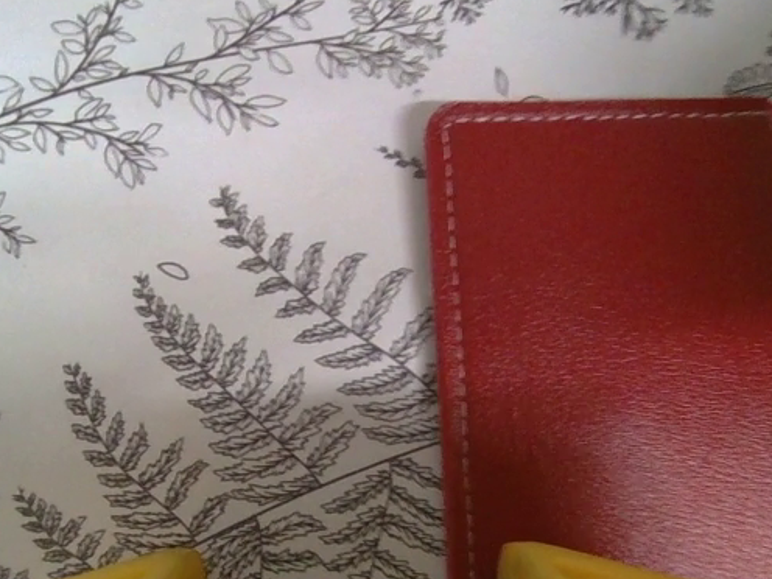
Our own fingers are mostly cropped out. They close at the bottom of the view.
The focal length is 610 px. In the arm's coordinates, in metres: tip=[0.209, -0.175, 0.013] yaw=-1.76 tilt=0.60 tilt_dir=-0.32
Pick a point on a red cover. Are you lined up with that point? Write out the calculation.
Red cover: pixel (618, 284)
Where the gripper would land if it went straight down: (359, 566)
Gap right in the image ≈ 0.043 m
Gap up in the image ≈ 0.044 m
Image right, in the arm's axes = (cos(yaw), sin(yaw)) = (cos(-1.76), sin(-1.76)) = (-0.188, -0.982)
Image up, in the arm's axes = (-sin(yaw), cos(yaw)) = (0.982, -0.188)
Move = gap right × image right + gap up × image up = 0.043 × (-0.188, -0.982) + 0.044 × (0.982, -0.188) = (0.035, -0.050) m
Goal = tip + move = (0.209, -0.175) + (0.035, -0.050) = (0.244, -0.225) m
Distance to move = √(0.035² + (-0.050)²) = 0.061 m
Lined up (within 0.02 m)? 0.061 ≥ 0.02, so no
